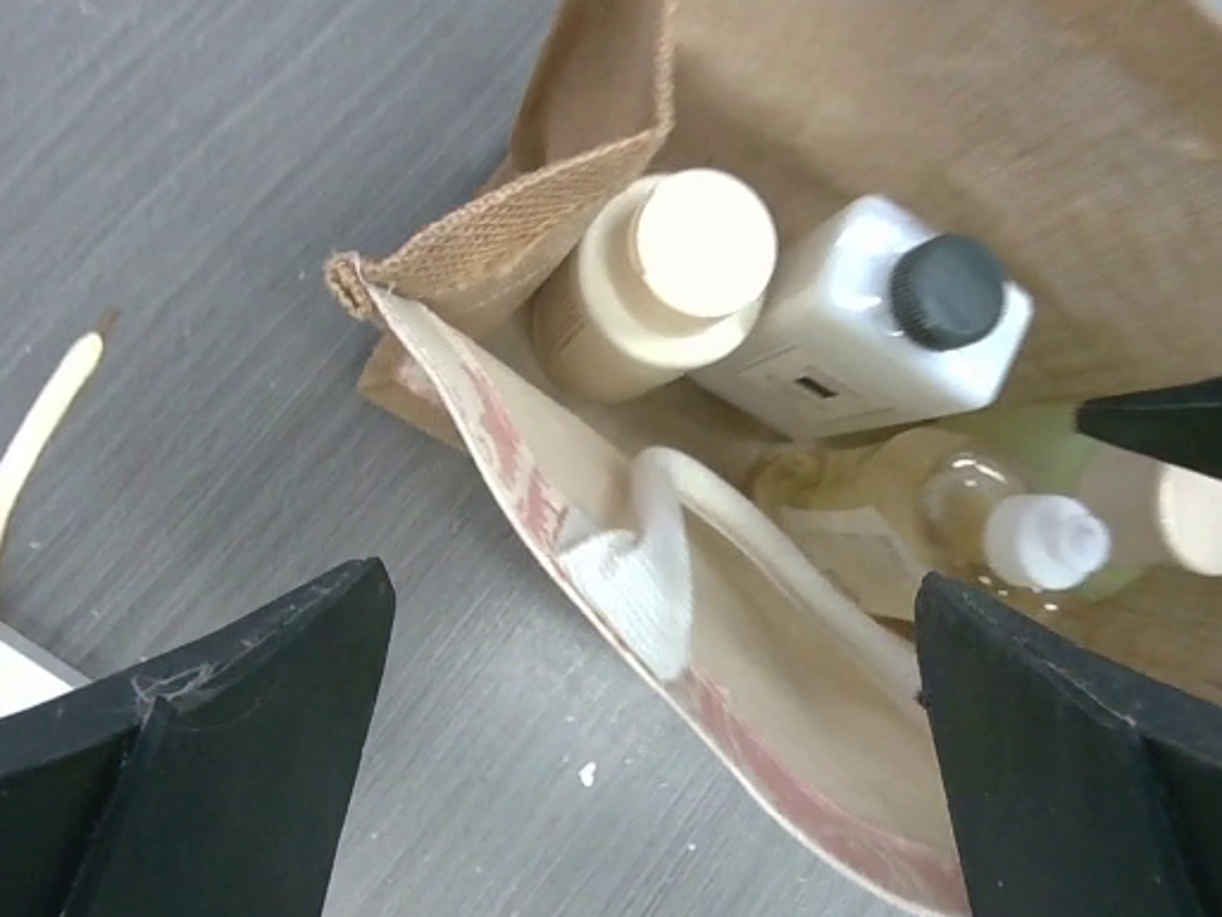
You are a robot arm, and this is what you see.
Question: Test: the black cap width greater than 9.2 cm? Write 1 for yes and 0 for no.
Answer: 0

Question: closest to cam between the black cap and the cream strap at [41, 418]?
Answer: the black cap

Question: What's the as-the-crow-flies distance from the cream strap at [41, 418] to the black cap at [946, 287]?
Answer: 35.5 cm

